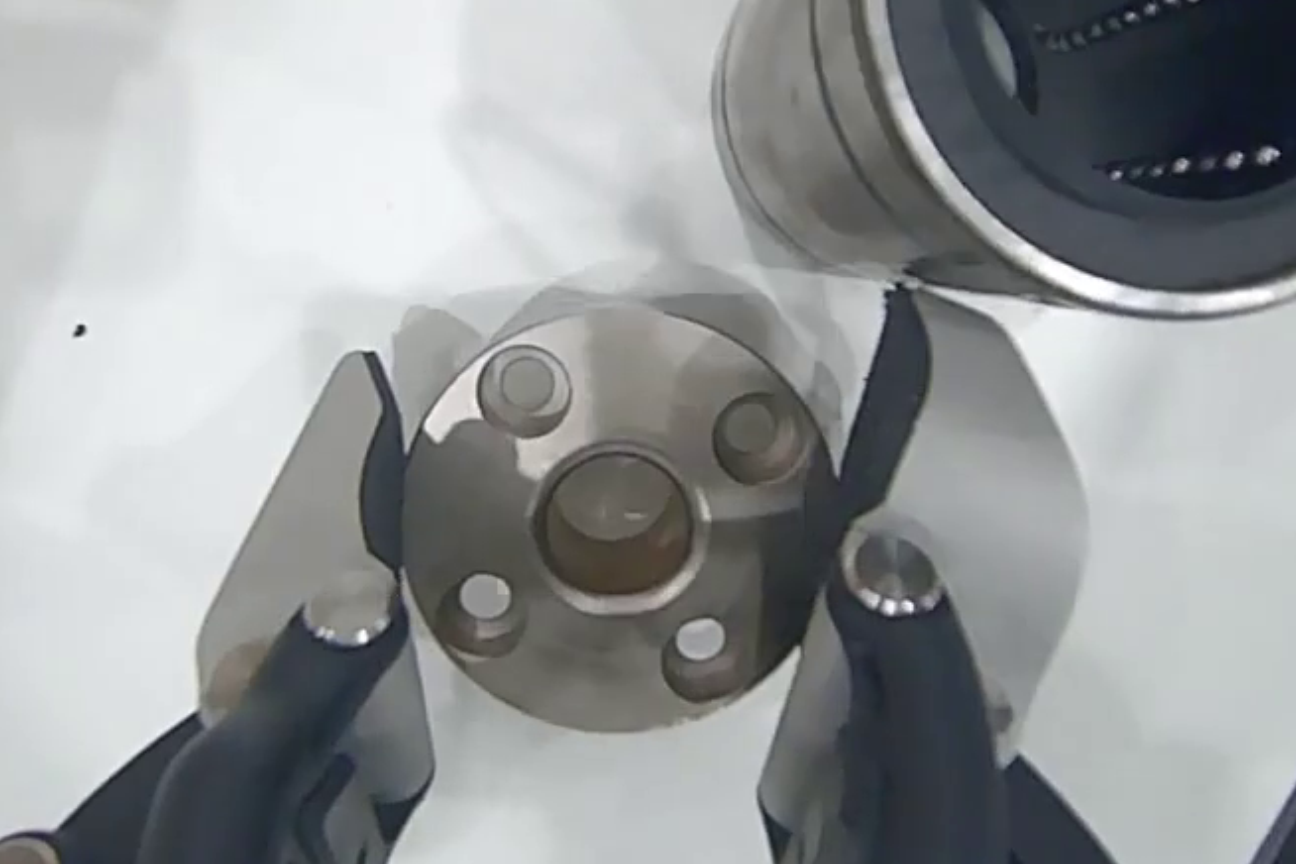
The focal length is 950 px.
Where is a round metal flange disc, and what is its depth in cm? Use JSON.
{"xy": [621, 524], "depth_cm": 11.4}
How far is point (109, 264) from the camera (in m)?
0.139
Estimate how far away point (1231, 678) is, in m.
0.143
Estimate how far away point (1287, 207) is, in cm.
6.8
